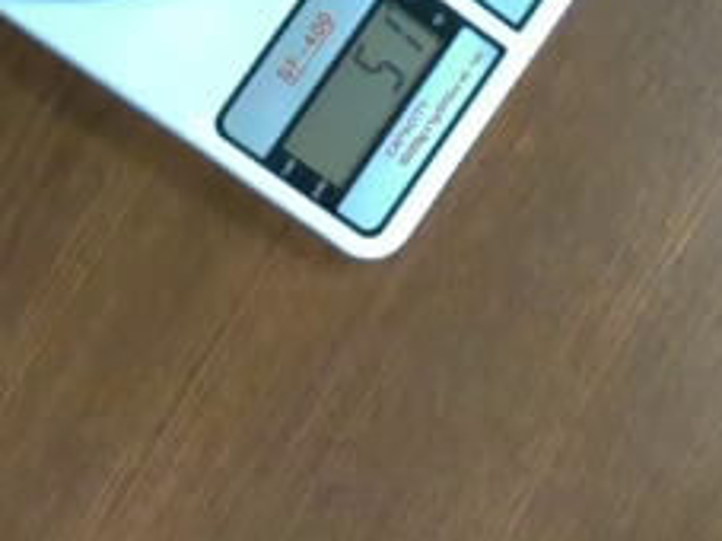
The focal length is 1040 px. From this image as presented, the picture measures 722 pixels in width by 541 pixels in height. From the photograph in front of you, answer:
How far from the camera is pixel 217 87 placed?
0.293m

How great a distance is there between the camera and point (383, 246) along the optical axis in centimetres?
29.7

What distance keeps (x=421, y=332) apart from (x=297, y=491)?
60 mm

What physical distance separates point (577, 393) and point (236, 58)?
0.453 ft

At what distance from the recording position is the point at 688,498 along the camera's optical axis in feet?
0.995

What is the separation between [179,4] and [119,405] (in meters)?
0.116

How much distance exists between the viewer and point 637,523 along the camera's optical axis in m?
0.303

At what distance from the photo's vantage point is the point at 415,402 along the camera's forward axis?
307 mm

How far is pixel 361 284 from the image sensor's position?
0.311m

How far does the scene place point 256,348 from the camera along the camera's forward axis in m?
0.310

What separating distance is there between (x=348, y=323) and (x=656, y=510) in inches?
4.29

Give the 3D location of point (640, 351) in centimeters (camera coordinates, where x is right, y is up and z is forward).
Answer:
(8.5, -2.5, 30.7)

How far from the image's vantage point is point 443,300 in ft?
1.015

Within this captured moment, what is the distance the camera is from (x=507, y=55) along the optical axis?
29.9 centimetres

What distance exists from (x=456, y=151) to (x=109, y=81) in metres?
0.098

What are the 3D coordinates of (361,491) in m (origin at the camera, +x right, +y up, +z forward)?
(0.000, -0.066, 0.306)

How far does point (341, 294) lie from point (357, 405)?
34mm

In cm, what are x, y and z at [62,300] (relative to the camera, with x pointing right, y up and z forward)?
(-8.8, -0.9, 31.3)
